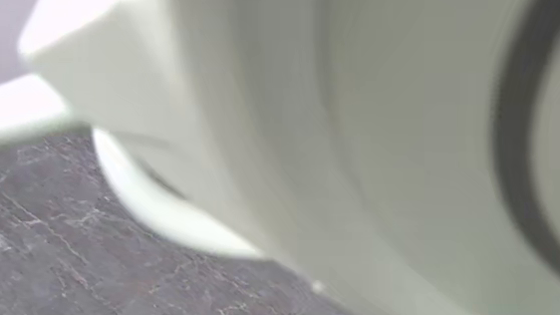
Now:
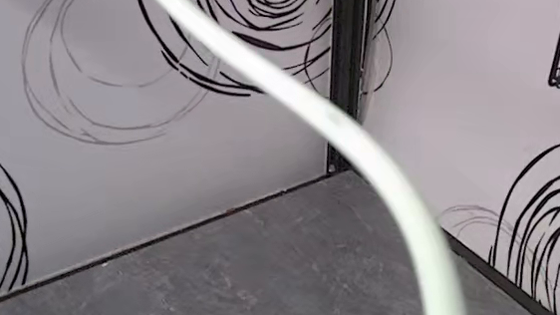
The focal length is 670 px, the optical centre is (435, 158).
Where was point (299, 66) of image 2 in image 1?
out of view
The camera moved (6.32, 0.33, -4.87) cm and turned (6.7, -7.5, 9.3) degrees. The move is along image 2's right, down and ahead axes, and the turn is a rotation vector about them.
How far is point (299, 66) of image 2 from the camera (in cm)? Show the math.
Same point in image 1: out of view, so can't triangulate
Estimated depth ~ 86.0 cm
